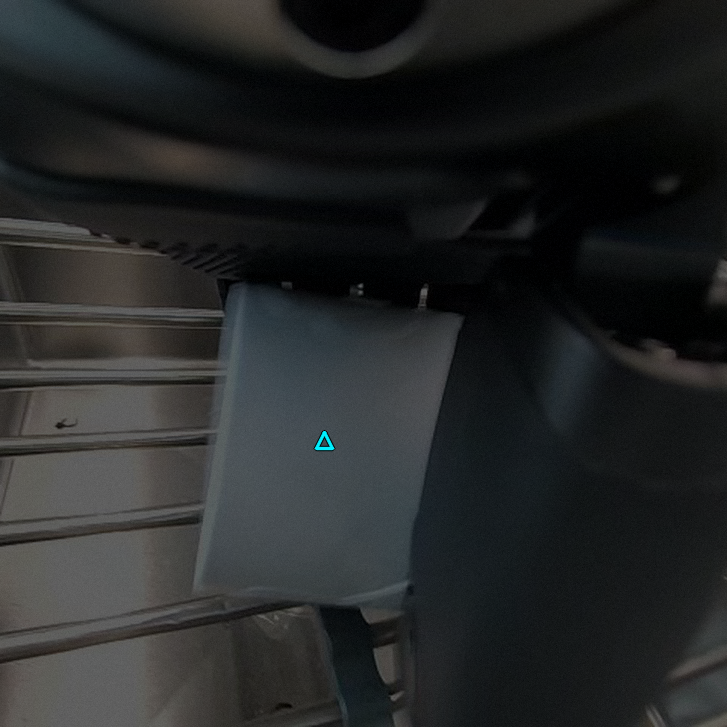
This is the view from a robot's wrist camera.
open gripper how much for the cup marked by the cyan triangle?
around 0.036 metres
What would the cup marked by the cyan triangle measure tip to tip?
around 0.053 metres
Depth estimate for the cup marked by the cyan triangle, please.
around 0.073 metres
